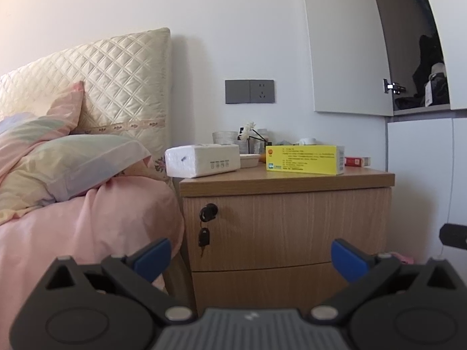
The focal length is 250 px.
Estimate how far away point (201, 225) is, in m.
0.421
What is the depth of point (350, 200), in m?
0.436
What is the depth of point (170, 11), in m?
0.739
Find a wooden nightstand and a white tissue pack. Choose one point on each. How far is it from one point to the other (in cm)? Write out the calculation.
Wooden nightstand: pixel (276, 223), depth ≈ 43.2 cm
White tissue pack: pixel (197, 160), depth ≈ 43.5 cm
Gap in the image plane ≈ 18.1 cm
Depth gap = 43.5 - 43.2 = 0.3 cm
Distance = √(gap in the image plane² + depth gap²) = √(18.1² + 0.3²) = 18.1 cm
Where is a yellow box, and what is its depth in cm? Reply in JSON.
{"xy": [325, 160], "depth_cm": 43.4}
